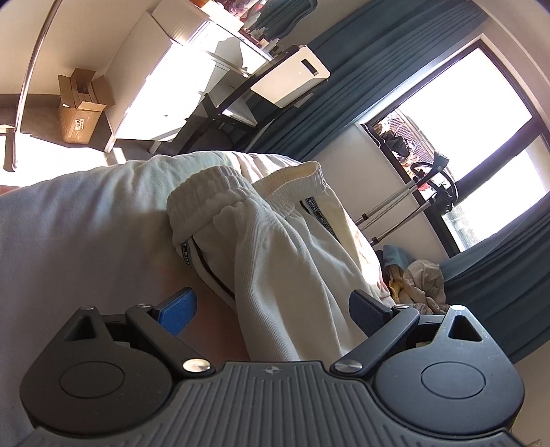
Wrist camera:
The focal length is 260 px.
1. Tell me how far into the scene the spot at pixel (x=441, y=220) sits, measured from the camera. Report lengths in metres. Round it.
1.6 m
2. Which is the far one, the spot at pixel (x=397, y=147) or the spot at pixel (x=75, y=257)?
the spot at pixel (x=397, y=147)
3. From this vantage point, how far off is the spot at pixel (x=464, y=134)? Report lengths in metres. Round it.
1.5 m
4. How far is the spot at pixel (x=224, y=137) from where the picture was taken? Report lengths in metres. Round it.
1.9 m
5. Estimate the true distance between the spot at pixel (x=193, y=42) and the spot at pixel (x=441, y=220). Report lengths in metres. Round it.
1.8 m
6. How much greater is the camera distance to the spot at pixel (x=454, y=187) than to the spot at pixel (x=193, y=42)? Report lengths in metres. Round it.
0.4 m
